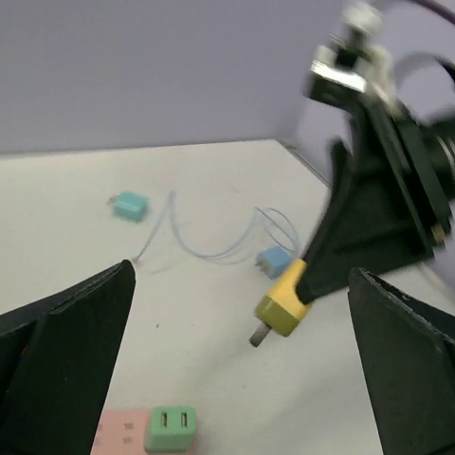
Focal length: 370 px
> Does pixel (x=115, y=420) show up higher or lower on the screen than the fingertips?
Pixel (x=115, y=420) is lower in the image.
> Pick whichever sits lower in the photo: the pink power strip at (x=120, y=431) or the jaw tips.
The pink power strip at (x=120, y=431) is lower in the photo.
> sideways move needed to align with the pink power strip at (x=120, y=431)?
Estimate: 12.2 centimeters left.
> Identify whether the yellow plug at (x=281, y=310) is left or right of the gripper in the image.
Pretty sure it's right.
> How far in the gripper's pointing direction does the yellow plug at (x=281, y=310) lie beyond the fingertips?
Still 2.3 centimeters.
